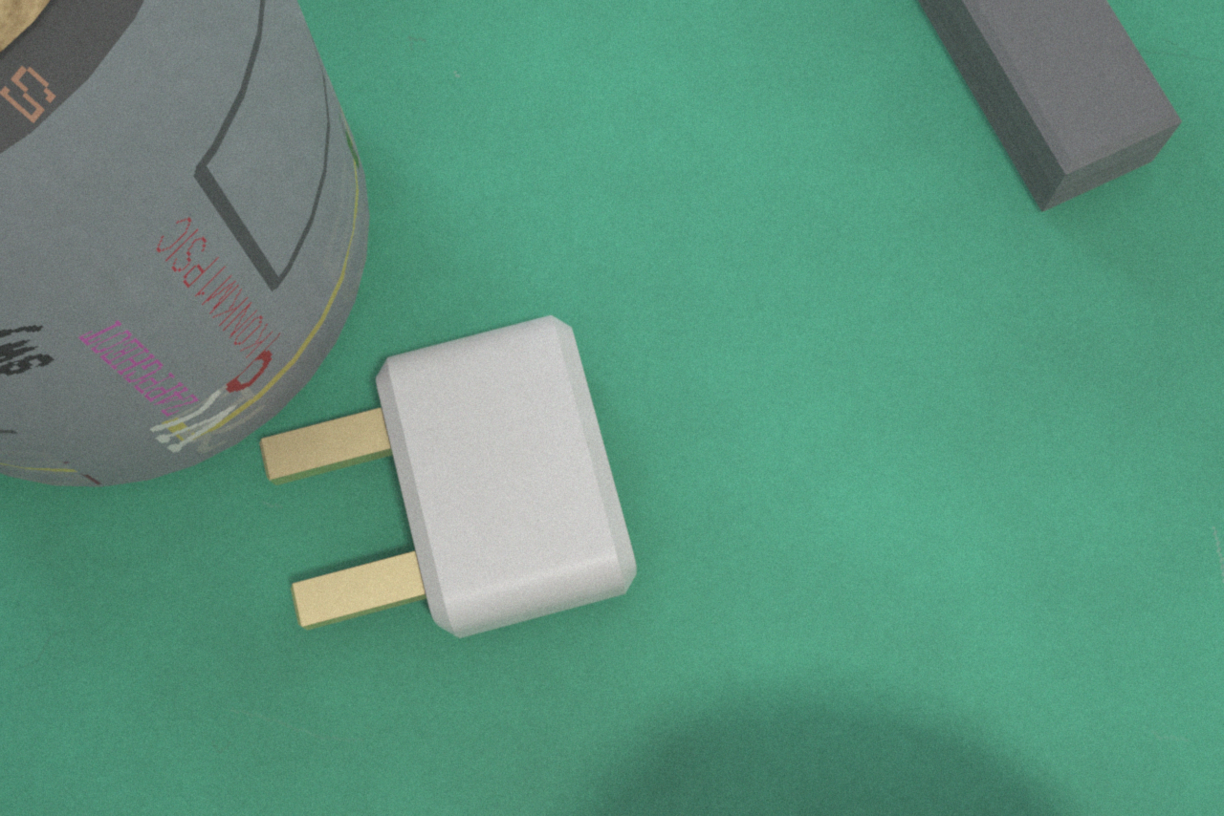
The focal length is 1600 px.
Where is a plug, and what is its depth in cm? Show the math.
Location: (476, 484)
Edges: (403, 354), (477, 633)
Span in pixels = √((477 − 403)² + (633 − 354)²) = 289 px
True span ≈ 4.1 cm
Depth = focal length × true span / span in pixels = 1600 × 4.1 / 289 = 22.7 cm
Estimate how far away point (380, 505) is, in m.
0.240
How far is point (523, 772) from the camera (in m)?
0.229
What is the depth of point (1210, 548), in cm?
23.5
